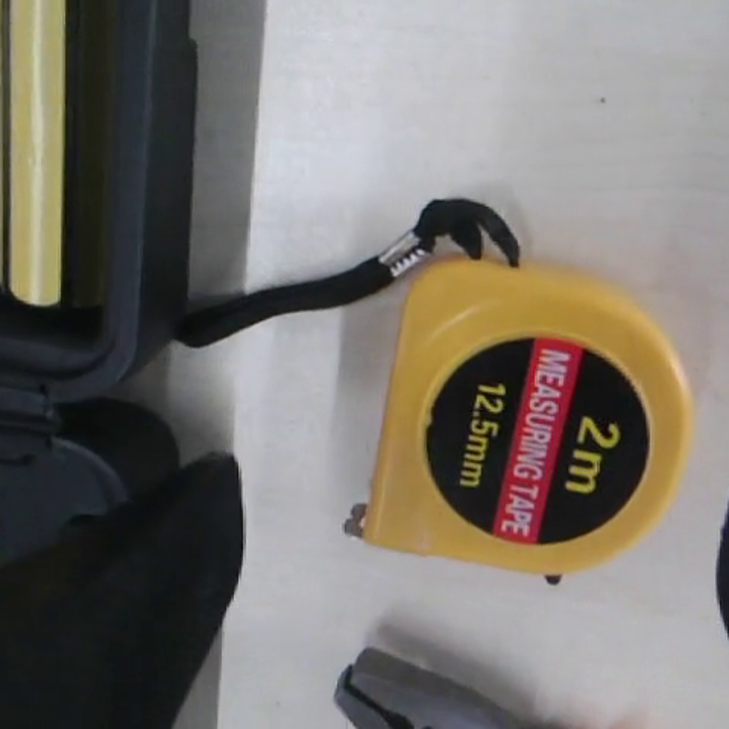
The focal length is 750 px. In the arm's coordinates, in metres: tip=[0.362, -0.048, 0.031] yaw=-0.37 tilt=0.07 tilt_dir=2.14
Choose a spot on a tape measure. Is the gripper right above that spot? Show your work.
Tape measure: pixel (536, 419)
Spot straight below the gripper: (480, 483)
Error right in the image ≈ 0.010 m
Error up in the image ≈ 0.013 m
Image right, in the arm's axes = (cos(yaw), sin(yaw)) = (cos(-0.37), sin(-0.37)) = (0.932, -0.362)
Image up, in the arm's axes = (-sin(yaw), cos(yaw)) = (0.362, 0.932)
Move = error right · image right + error up · image up = 0.010 · (0.932, -0.362) + 0.013 · (0.362, 0.932) = (0.014, 0.008) m
Target = tip + move = (0.362, -0.048) + (0.014, 0.008) = (0.376, -0.040) m
Distance to move = √(0.014² + 0.008²) = 0.016 m
Lined up (within 0.02 m)? 0.016 < 0.02, so yes
